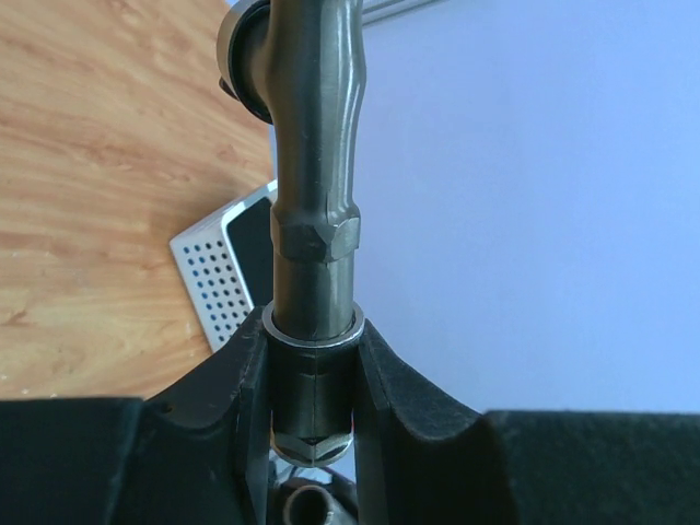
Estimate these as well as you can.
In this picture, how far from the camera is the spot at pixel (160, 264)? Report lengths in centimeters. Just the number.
52.0
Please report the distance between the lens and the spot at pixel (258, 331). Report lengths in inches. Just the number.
4.8
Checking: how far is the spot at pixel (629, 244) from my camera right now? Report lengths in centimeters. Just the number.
75.2
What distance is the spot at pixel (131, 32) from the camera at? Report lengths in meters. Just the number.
0.534
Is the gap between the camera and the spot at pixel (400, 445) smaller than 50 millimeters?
nope
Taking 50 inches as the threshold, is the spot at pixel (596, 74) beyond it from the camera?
nope
